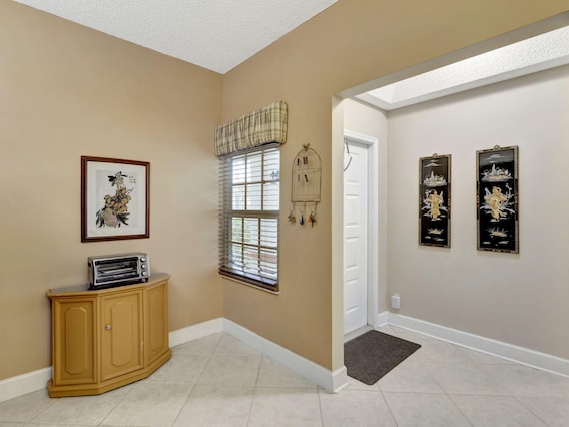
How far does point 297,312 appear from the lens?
2.49 meters

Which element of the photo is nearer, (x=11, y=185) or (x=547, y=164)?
(x=11, y=185)

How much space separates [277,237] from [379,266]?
57.9 inches

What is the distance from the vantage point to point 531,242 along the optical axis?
8.48 ft

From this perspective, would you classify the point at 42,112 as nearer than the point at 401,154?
Yes

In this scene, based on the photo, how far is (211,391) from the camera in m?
2.18

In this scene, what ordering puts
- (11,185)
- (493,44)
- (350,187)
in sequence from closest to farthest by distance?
(493,44) < (11,185) < (350,187)

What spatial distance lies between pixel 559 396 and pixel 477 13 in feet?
8.44

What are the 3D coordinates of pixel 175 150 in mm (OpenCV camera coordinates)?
(-1088, -625, 2940)

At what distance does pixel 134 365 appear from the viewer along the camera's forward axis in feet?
7.53

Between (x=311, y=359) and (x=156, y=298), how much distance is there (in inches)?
54.4

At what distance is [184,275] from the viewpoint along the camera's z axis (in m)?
3.00

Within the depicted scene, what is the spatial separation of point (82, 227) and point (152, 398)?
4.69 ft

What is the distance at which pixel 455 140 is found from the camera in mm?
3038

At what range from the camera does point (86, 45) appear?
7.91ft

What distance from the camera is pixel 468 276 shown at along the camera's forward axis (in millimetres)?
2949

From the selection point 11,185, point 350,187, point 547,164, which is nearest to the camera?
point 11,185

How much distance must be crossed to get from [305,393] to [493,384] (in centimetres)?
145

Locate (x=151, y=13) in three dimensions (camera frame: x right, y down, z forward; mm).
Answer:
(-1018, -1529, 2251)

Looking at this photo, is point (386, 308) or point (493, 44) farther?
point (386, 308)

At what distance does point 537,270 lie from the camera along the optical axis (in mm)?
2548

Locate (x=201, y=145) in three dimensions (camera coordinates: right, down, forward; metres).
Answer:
(-0.88, -0.72, 3.13)

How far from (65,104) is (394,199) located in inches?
131
